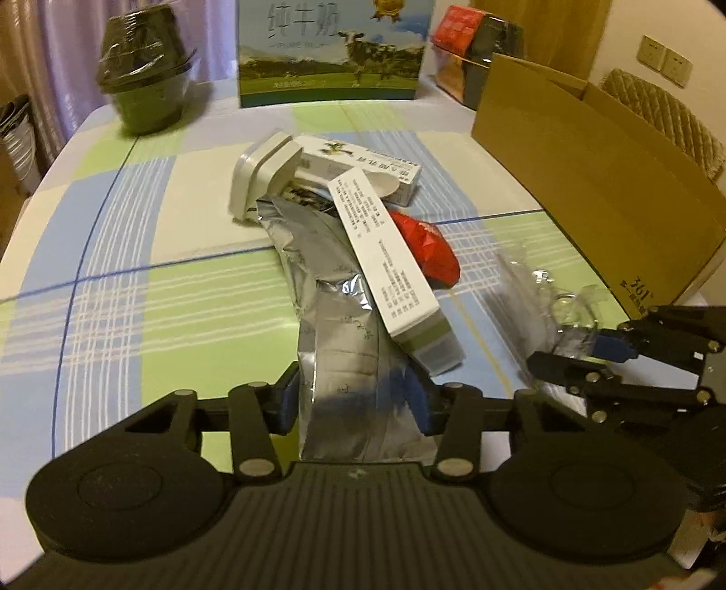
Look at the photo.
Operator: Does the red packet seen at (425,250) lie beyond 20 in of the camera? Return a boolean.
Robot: False
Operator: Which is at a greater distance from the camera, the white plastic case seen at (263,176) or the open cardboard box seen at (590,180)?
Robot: open cardboard box
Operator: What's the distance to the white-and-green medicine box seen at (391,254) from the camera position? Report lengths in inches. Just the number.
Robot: 6.2
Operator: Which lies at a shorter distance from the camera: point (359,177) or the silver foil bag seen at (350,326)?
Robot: silver foil bag seen at (350,326)
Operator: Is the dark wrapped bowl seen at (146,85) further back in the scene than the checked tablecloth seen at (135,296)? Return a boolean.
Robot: True
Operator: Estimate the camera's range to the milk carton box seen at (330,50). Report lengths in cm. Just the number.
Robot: 37.5
